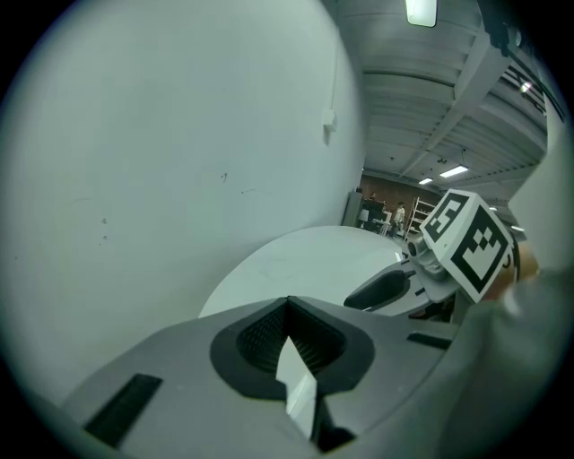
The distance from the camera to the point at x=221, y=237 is 33.1 centimetres.
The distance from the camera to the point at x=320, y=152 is 62.9 centimetres.
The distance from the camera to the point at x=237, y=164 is 30.2 centimetres.
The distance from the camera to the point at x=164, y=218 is 20.6 centimetres.
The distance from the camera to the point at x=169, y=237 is 22.4 centimetres.
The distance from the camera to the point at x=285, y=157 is 43.4 centimetres.
